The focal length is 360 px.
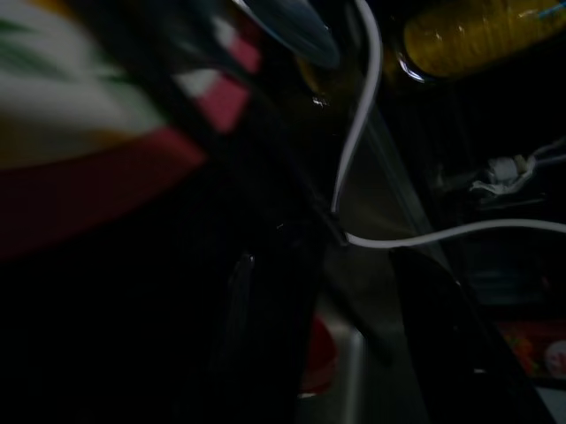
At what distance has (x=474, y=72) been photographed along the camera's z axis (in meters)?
0.387

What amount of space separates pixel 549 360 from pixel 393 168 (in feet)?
1.476

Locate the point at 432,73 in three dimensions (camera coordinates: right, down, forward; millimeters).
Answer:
(158, -152, 395)

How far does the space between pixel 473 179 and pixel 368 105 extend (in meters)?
0.212

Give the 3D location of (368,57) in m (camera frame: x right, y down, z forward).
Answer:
(0.077, -0.148, 0.345)

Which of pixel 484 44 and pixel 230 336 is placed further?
pixel 484 44

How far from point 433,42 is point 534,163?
21.4 cm

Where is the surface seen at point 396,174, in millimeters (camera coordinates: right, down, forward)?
(136, -46, 449)

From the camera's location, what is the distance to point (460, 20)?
1.166 ft

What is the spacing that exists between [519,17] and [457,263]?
1.250 feet

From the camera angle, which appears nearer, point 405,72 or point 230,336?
point 230,336

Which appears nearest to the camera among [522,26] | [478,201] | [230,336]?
[230,336]

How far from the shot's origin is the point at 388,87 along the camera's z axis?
0.401 m

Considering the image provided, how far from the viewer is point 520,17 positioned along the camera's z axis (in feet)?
1.111

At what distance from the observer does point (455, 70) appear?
1.272 ft

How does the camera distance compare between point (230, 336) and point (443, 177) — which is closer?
point (230, 336)

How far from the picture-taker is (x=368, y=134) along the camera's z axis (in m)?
0.402

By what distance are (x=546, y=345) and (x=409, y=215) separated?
13.97 inches

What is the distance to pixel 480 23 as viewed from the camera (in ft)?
1.153

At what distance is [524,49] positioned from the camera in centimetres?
35.9

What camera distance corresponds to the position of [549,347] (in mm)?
592

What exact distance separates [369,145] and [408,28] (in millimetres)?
126

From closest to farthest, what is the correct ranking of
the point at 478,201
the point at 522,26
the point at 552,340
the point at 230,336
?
the point at 230,336 → the point at 522,26 → the point at 478,201 → the point at 552,340
